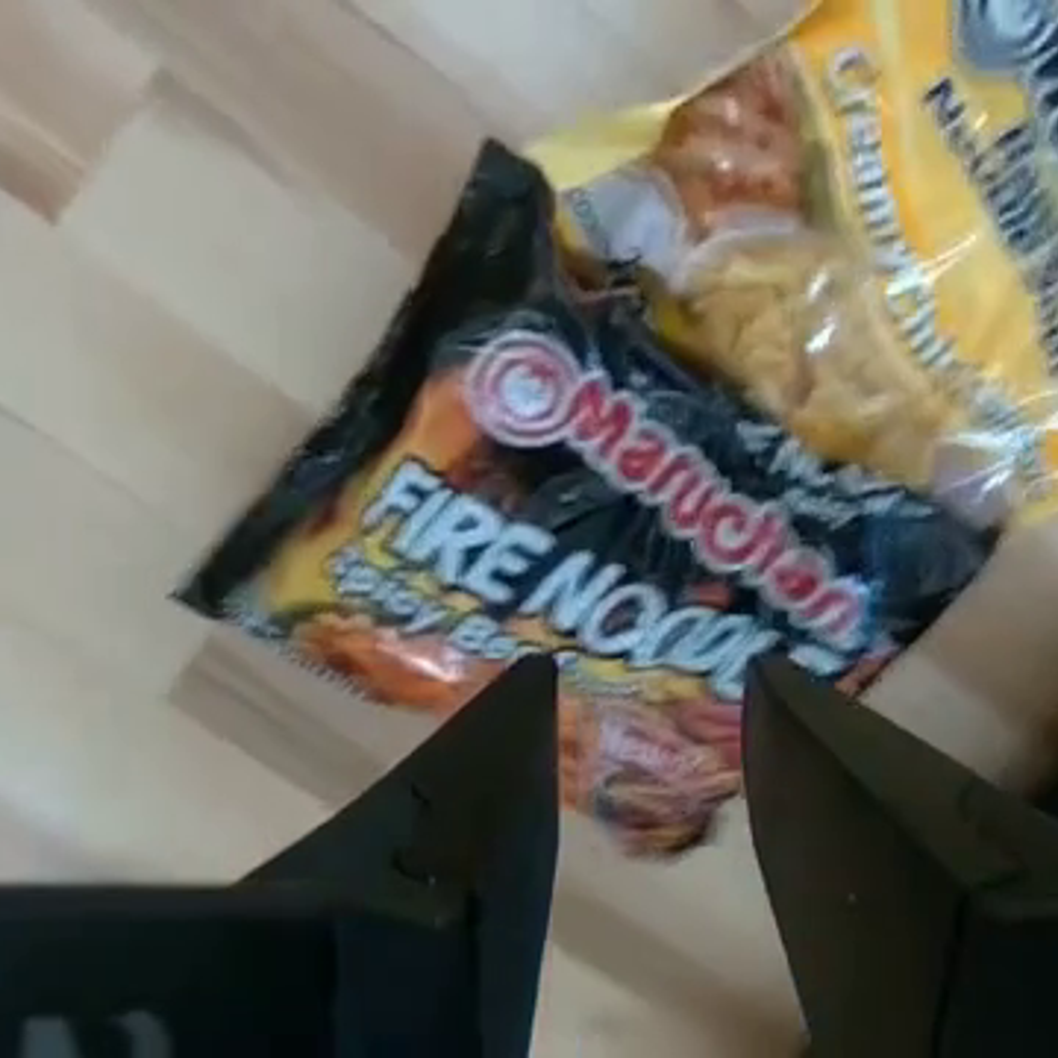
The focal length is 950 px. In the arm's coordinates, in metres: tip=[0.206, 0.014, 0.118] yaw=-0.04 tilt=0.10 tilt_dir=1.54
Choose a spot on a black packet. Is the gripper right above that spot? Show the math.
Black packet: pixel (583, 559)
Where the gripper would land: (618, 521)
Gap right in the image ~ -0.007 m
Gap up in the image ~ -0.008 m
Image right, in the arm's axes = (cos(yaw), sin(yaw)) = (cos(-0.04), sin(-0.04)) = (0.999, -0.040)
Image up, in the arm's axes = (-sin(yaw), cos(yaw)) = (0.040, 0.999)
Move = gap right * image right + gap up * image up = -0.007 * (0.999, -0.040) + (-0.008) * (0.040, 0.999) = (-0.007, -0.008) m
Goal = tip + move = (0.206, 0.014) + (-0.007, -0.008) = (0.199, 0.006) m
Length of the move = sqrt((-0.007)**2 + (-0.008)**2) = 0.011 m
Lined up (within 0.02 m)? 0.011 < 0.02, so yes
